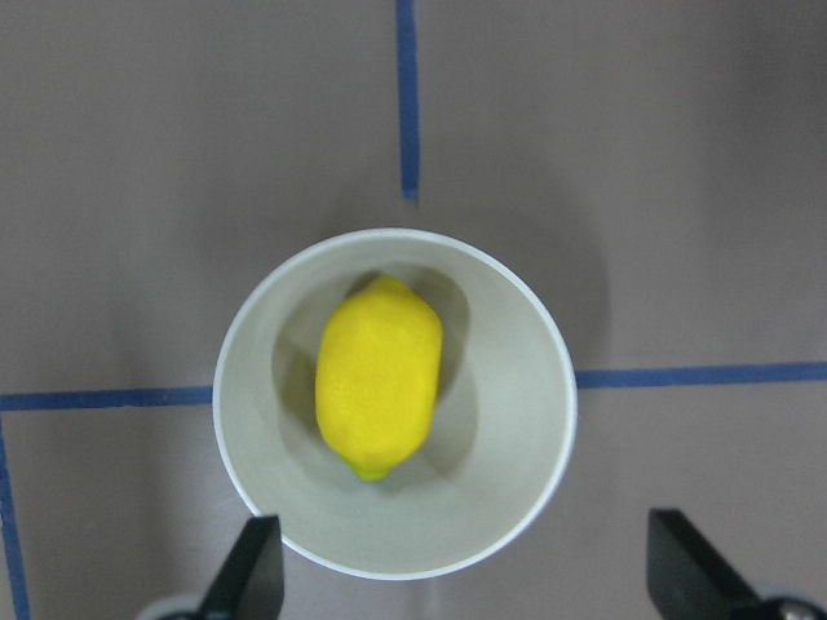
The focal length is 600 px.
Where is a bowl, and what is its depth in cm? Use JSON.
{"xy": [486, 470], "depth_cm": 30.0}
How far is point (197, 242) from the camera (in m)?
0.314
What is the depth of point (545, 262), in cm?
30.6
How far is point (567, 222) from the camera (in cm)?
30.2
